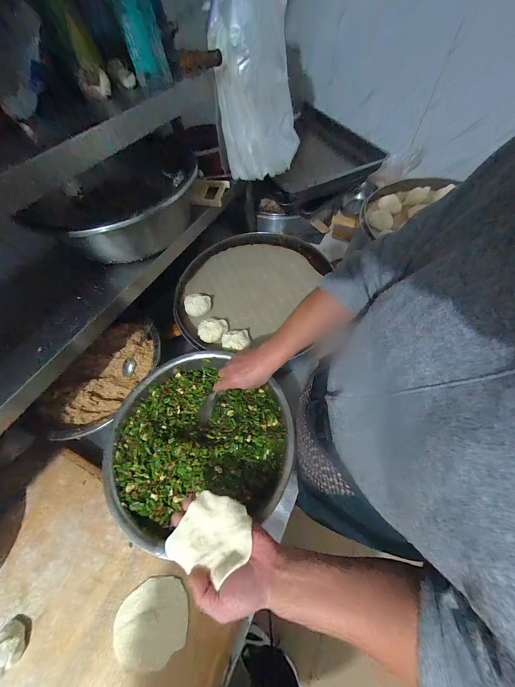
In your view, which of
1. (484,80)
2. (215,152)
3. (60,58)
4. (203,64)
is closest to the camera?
(60,58)

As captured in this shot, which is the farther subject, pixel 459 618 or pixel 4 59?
pixel 4 59

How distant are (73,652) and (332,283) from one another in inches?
31.25

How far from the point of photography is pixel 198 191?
0.674m

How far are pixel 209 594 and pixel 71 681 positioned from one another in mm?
379

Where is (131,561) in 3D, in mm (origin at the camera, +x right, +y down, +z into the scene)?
(-254, 439, 458)

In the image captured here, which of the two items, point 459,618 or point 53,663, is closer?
point 459,618

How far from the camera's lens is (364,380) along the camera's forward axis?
0.294 metres

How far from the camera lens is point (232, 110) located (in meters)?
0.583

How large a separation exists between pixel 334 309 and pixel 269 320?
1.024ft

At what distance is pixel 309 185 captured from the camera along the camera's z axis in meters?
0.743

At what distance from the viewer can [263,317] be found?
2.318ft

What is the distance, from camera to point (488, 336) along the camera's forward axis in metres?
0.176

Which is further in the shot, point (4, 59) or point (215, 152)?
point (215, 152)

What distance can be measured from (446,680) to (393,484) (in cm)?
19.3

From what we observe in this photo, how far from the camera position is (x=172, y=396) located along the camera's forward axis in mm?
574

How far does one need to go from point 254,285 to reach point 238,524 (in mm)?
656

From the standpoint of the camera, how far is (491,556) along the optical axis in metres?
0.150

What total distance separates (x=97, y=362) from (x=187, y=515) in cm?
48.0

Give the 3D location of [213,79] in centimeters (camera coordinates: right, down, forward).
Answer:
(-9.9, -59.0, 50.9)

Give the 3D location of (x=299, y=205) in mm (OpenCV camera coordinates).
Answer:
(158, -519, 860)

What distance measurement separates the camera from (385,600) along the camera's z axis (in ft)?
0.888

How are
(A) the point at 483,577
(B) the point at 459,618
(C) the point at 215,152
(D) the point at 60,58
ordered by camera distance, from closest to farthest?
(A) the point at 483,577, (B) the point at 459,618, (D) the point at 60,58, (C) the point at 215,152
